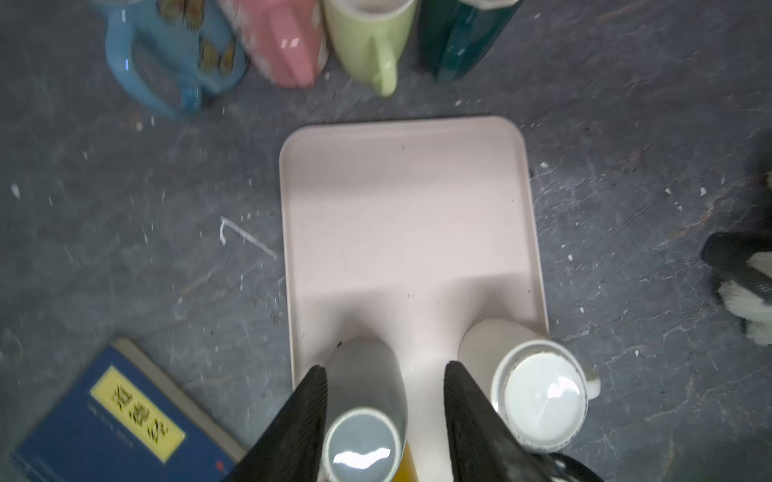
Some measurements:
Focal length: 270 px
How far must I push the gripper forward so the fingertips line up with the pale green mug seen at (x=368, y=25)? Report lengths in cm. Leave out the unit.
19.9

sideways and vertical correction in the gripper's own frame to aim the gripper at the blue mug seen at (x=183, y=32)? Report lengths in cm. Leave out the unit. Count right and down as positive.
-16.2, -12.3

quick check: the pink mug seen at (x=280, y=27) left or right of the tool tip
left

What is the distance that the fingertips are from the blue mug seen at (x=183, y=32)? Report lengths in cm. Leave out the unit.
28.4

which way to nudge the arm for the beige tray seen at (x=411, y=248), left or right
right

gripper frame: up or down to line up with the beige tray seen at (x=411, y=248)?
down

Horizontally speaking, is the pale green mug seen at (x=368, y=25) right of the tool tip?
no

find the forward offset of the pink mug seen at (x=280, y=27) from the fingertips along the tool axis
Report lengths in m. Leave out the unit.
0.173

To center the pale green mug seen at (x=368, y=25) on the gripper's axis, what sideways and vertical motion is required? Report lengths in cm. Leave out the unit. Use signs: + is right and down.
-1.3, -12.7

